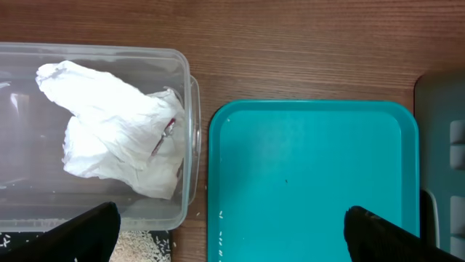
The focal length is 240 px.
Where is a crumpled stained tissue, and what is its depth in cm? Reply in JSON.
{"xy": [116, 128], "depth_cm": 29.1}
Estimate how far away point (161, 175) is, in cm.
32.2
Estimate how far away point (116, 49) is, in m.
0.243
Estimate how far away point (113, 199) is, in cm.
33.1
